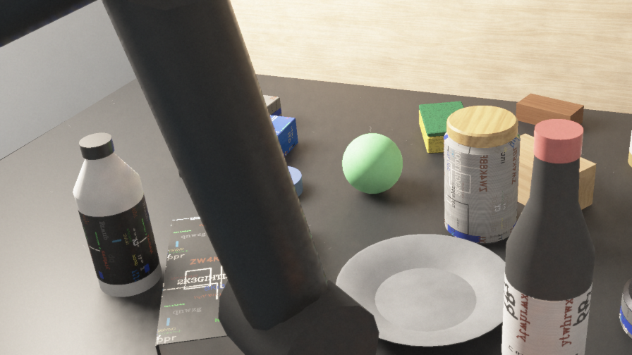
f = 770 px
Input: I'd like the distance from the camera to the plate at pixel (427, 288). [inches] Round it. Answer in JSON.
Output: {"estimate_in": 28}
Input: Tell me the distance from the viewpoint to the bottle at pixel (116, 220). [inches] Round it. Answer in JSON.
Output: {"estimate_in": 28}
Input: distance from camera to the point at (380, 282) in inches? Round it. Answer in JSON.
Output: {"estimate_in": 29}
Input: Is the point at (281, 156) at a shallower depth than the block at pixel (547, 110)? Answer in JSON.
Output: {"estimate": true}
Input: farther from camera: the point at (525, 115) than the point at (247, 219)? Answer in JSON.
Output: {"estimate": true}
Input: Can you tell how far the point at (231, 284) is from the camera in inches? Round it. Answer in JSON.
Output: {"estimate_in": 18}
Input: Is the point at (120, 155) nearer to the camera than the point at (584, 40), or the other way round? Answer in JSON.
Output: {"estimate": "point at (120, 155)"}
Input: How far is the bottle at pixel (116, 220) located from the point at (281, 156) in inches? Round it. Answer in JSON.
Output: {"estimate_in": 14}
